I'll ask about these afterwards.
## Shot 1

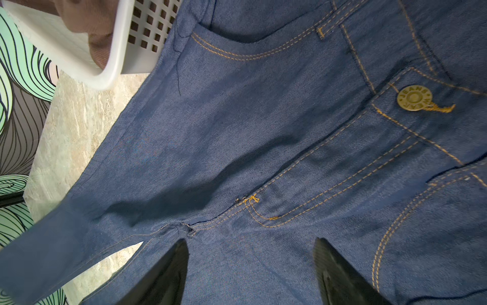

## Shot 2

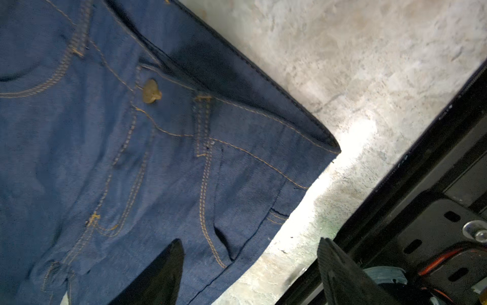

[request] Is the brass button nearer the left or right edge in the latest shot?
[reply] Left
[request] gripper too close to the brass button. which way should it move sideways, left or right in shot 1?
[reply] Left
